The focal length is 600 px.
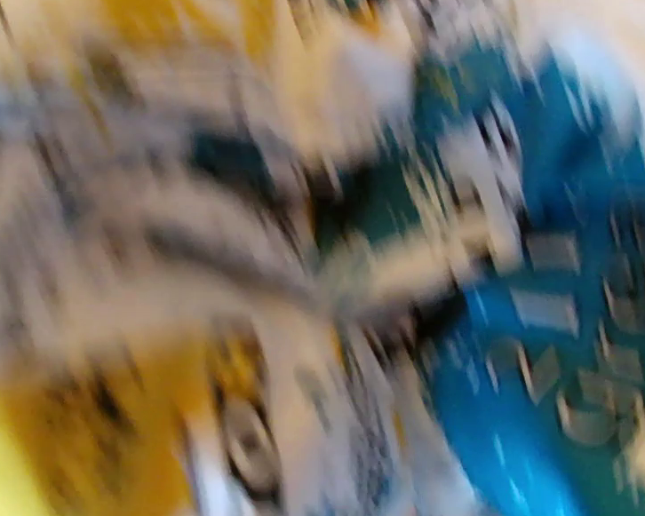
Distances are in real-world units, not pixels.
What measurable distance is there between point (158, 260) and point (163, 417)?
2.6 centimetres

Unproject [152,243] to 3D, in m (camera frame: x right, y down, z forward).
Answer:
(-0.027, -0.002, 0.094)

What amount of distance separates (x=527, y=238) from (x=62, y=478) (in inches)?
4.26

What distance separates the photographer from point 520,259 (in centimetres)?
13.3

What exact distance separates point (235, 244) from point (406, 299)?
0.168 feet

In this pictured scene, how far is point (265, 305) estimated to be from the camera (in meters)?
0.11

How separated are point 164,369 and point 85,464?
0.02 meters

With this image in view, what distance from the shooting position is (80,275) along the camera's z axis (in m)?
0.09

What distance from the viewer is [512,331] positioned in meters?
0.13

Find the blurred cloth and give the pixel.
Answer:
(294, 219)

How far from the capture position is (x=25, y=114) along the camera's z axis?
78 mm

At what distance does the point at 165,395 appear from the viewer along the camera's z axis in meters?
0.09

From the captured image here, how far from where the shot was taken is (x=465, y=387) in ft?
0.46

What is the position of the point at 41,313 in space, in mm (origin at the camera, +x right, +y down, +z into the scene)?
(-41, 8, 80)

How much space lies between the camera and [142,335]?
91 mm
